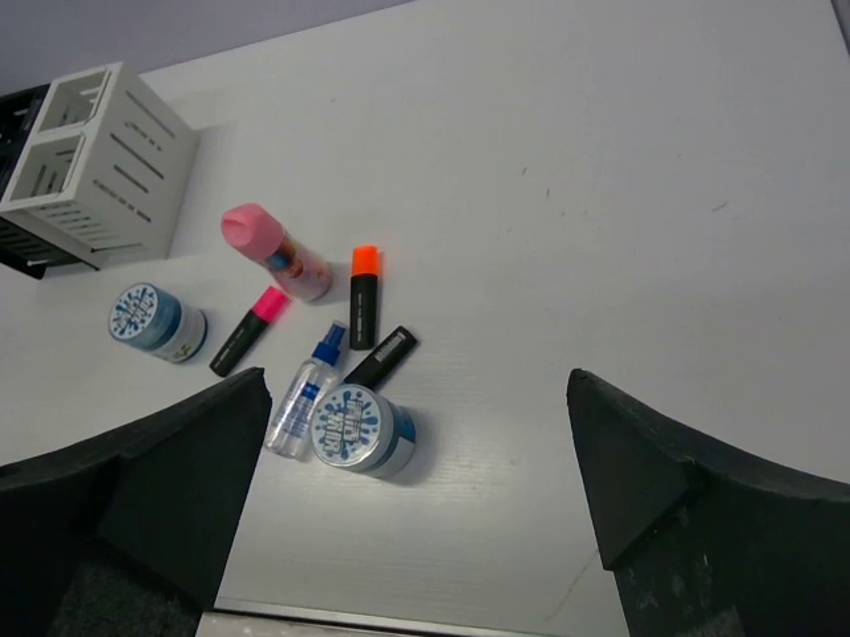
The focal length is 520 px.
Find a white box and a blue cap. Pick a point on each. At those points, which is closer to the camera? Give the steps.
White box: at (96, 186), depth ≈ 54.1 cm
Blue cap: at (326, 351), depth ≈ 48.0 cm
Comparison: 48.0 < 54.1
Answer: blue cap
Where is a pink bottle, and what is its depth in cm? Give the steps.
Position in the image: (253, 231)
Edge pixels: (263, 266), (290, 235)
Size in pixels = √((290 - 263)² + (266 - 235)²) = 41 px
Actual size ≈ 3.6 cm
Distance from the camera = focal length × actual size / size in pixels = 520 × 3.6 / 41 = 45.7 cm
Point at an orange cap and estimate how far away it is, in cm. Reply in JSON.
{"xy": [364, 262], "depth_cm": 51.4}
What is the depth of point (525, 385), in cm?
43.5
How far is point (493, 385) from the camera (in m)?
0.44
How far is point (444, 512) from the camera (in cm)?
41.7
